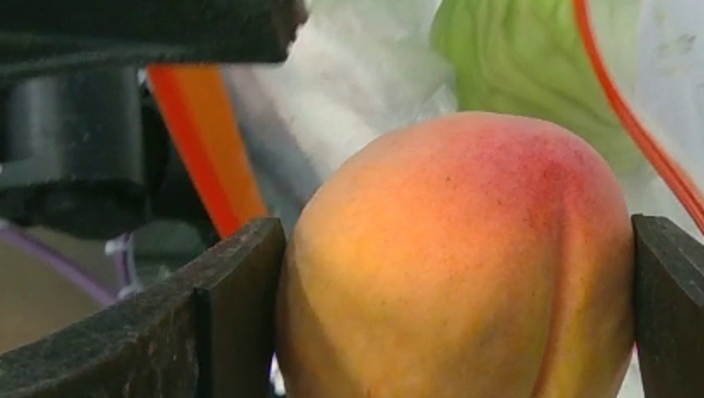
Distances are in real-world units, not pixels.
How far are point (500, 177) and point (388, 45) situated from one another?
28.4cm

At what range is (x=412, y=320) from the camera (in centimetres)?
12.0

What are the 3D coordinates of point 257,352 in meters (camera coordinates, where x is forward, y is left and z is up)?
(0.135, 0.015, -0.026)

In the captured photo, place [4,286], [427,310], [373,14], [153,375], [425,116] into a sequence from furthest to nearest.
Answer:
1. [4,286]
2. [373,14]
3. [425,116]
4. [427,310]
5. [153,375]

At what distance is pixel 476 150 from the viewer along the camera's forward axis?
0.129 meters

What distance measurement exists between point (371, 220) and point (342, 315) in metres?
0.016

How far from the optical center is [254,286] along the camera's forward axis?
0.130m

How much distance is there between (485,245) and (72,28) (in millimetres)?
73

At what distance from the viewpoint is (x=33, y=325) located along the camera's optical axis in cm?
58.2

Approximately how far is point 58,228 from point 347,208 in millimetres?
285

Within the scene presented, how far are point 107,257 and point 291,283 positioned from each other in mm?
421

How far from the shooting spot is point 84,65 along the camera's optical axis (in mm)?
125

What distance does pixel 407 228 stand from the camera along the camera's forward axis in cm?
12.3

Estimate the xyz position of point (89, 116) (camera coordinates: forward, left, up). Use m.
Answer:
(0.351, 0.113, 0.037)

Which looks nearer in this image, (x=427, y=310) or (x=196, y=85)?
(x=427, y=310)

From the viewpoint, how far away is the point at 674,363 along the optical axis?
111 mm

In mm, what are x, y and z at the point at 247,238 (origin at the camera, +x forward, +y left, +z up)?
(135, 17, -7)

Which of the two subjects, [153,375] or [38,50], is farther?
[38,50]

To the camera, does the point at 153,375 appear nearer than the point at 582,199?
Yes

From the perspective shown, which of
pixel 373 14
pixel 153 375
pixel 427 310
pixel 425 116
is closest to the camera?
pixel 153 375

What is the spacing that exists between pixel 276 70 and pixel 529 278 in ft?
1.152

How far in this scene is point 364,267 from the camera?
4.86 inches

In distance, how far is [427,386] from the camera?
120 millimetres
